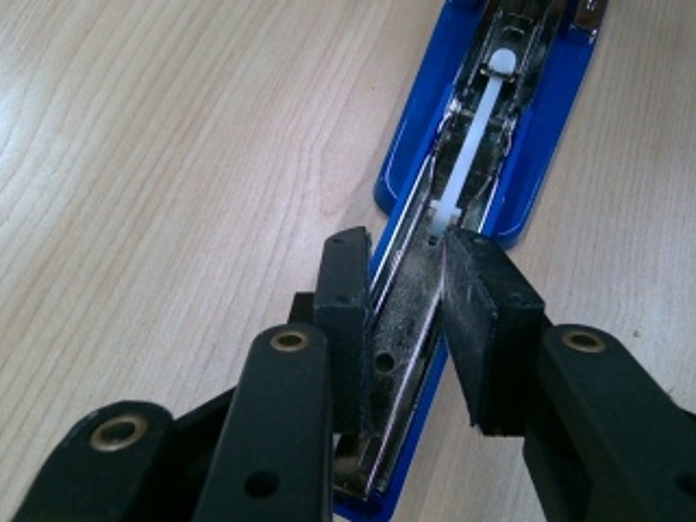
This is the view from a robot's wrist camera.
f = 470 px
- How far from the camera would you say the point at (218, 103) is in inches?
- 6.8 inches
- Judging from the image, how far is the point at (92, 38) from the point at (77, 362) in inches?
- 5.0 inches
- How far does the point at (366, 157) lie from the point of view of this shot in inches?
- 6.4 inches
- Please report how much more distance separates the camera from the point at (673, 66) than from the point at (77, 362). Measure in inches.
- 1.3 inches
